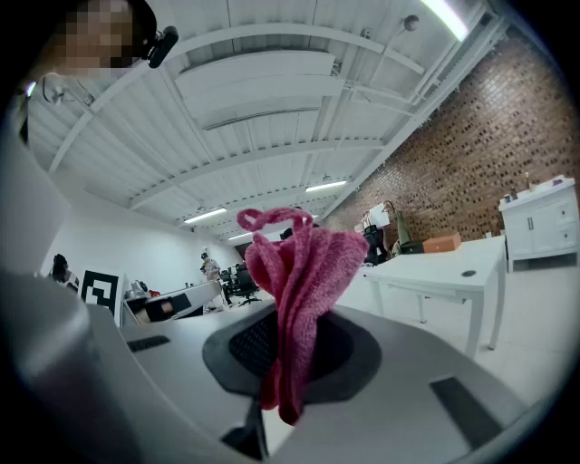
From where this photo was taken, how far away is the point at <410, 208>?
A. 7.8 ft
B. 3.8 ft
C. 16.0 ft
A.
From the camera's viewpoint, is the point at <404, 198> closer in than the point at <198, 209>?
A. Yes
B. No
A.
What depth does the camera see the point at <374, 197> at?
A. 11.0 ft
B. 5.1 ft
A.
